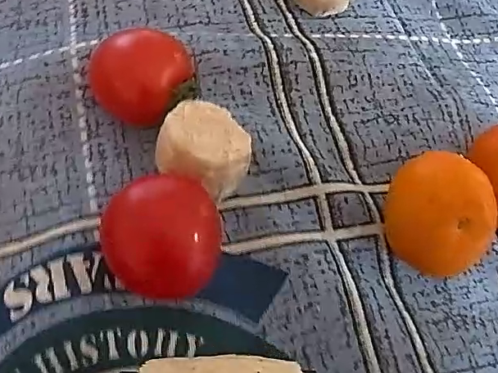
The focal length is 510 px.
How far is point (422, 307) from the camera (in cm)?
14.4
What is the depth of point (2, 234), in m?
0.144
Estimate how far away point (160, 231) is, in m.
0.123
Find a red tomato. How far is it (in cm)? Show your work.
Location: (160, 230)
Edges: (160, 174), (160, 298)
Apparent size = 298 - 174 = 124 px
Actual size ~ 3.1 cm
Distance from the camera = focal length * actual size / apparent size = 510 * 3.1 / 124 = 12.8 cm
